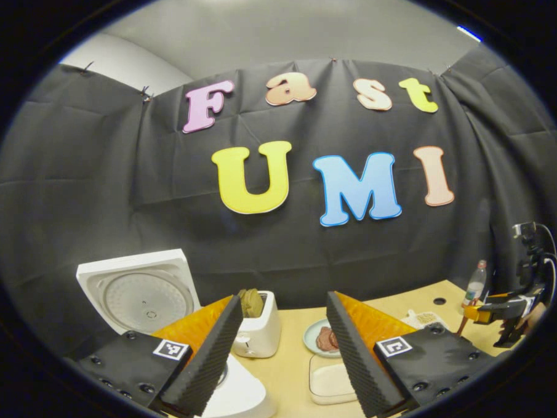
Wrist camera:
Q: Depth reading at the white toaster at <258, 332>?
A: approximately 418 mm
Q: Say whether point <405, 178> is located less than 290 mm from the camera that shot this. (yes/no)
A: no
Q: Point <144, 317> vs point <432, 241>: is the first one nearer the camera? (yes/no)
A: yes
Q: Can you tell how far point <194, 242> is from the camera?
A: approximately 851 mm
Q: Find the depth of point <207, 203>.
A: approximately 853 mm
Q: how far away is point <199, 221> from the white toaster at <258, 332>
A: approximately 611 mm
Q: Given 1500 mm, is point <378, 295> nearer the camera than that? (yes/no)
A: yes
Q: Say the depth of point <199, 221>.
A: approximately 853 mm
